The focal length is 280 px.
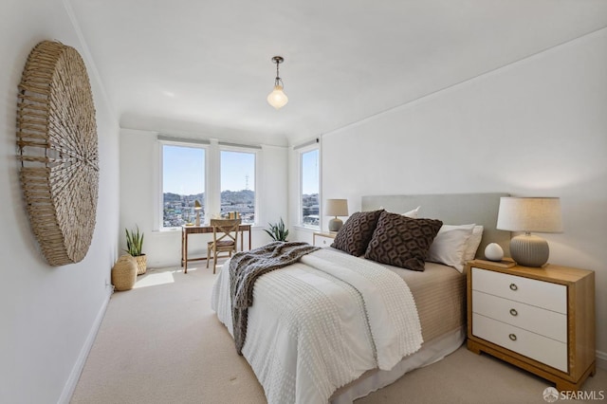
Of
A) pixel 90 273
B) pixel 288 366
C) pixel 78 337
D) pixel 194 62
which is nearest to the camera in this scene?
pixel 288 366

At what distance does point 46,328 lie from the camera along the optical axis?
1.37 metres

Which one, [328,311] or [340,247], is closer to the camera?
[328,311]

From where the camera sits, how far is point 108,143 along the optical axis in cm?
322

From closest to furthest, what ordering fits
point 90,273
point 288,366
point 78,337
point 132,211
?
point 288,366, point 78,337, point 90,273, point 132,211

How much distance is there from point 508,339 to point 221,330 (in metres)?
2.23

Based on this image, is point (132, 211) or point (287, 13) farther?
point (132, 211)

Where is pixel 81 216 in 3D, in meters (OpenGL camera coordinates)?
(-1.34, -0.09, -1.67)

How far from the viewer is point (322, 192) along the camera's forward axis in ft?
15.6

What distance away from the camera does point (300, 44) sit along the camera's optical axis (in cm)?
240

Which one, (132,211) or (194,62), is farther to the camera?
(132,211)

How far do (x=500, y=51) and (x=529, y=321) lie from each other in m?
2.12

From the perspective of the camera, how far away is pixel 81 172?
5.65 feet

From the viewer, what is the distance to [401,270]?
6.77ft

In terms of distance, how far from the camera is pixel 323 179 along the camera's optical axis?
474cm

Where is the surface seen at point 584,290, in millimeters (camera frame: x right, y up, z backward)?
(1786, -563, -1760)

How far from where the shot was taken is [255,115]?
174 inches

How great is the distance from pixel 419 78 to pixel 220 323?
3209mm

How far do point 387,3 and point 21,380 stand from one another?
281 centimetres

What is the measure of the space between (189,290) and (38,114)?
281 centimetres

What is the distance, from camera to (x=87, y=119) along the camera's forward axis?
1904 millimetres

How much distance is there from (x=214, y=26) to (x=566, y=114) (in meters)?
2.77

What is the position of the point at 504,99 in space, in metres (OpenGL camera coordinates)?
(1.77, 0.91, -2.44)
